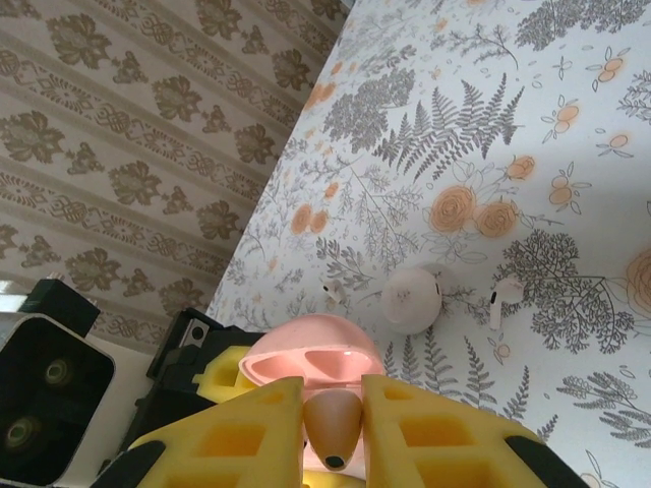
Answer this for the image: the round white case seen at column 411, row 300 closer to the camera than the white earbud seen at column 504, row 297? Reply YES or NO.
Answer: NO
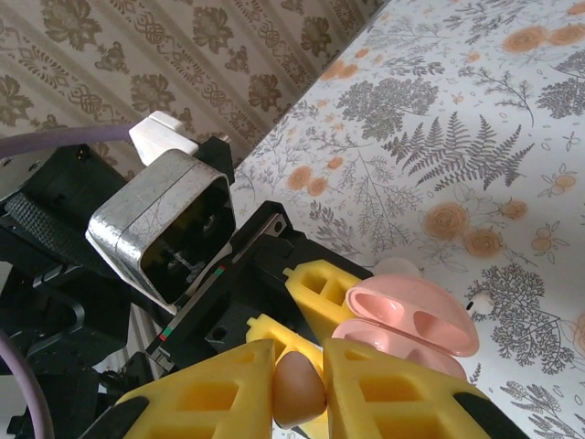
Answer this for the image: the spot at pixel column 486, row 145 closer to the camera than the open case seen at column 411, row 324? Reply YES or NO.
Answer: NO
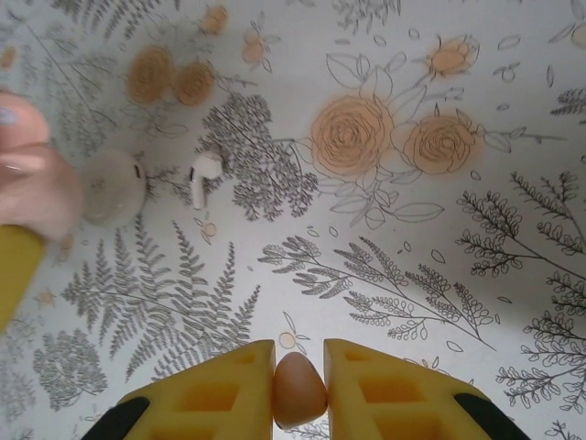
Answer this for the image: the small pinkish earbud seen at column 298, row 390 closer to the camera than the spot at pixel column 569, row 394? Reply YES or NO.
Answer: YES
